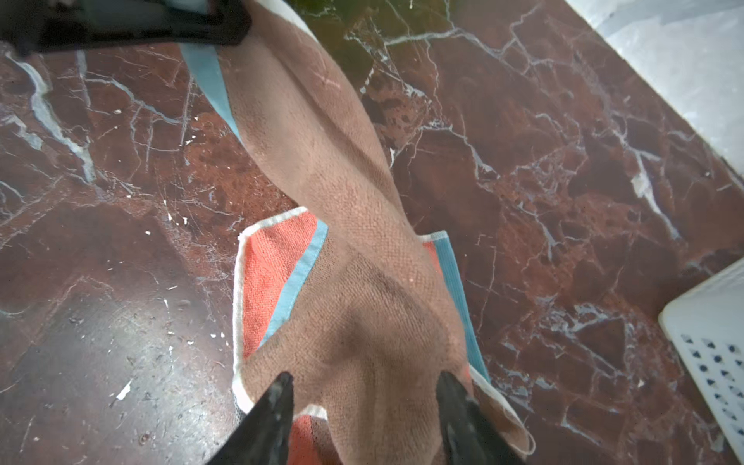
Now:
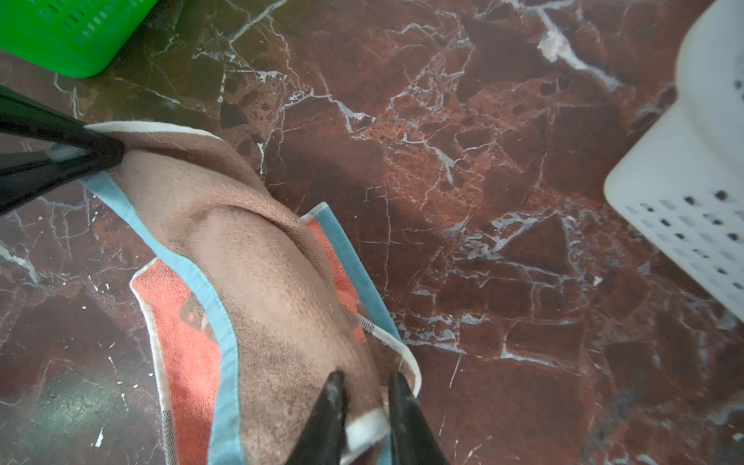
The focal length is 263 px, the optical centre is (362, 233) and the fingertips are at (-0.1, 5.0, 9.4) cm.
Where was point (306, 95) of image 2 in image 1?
[445, 127]
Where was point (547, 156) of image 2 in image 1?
[623, 269]
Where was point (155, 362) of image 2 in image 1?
[235, 322]
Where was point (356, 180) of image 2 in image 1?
[472, 222]
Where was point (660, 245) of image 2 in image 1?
[692, 371]
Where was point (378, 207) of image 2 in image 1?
[486, 255]
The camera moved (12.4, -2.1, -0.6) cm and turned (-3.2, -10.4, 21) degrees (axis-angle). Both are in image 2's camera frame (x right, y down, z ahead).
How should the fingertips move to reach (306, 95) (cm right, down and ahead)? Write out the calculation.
Match in image 1: (445, 127)
Lens distortion: small
Corrected for the turn = (445, 127) rotated by (3.2, 10.4, -21) degrees = (451, 68)
Parallax in x = 451 - 306 = 145 px
Pixels from centre = 451 - 362 = 89 px
Depth = (focal length · move right - pixels from centre · move ahead) / parallax = (263 · 12.4 - 89 · (-0.6)) / 145 = (3261.2 - (-53.4)) / 145 = 3314.6 / 145 = 22.9 cm
Right of the camera ≈ -4.8 cm
Down from the camera ≈ -11.3 cm
From the fingertips = (right, down, depth) - fingertips = (-4.8, -11.3, 22.9) - (-0.1, 5.0, 9.4) = (-4.7, -16.3, 13.5) cm
Between the fingers? no
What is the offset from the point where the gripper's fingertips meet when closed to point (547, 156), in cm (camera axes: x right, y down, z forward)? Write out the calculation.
Match in image 1: (623, 269)
Lens distortion: small
Corrected for the turn = (623, 269) rotated by (3.2, 10.4, -21) degrees = (732, 132)
Parallax in x = 732 - 547 = 185 px
Pixels from centre = 732 - 362 = 370 px
Depth = (focal length · move right - pixels from centre · move ahead) / parallax = (263 · 12.4 - 370 · (-0.6)) / 185 = (3261.2 - (-222)) / 185 = 3483.2 / 185 = 18.8 cm
Right of the camera ≈ 13.3 cm
Down from the camera ≈ -5.2 cm
From the fingertips = (right, down, depth) - fingertips = (13.3, -5.2, 18.8) - (-0.1, 5.0, 9.4) = (13.4, -10.2, 9.4) cm
Between the fingers? no
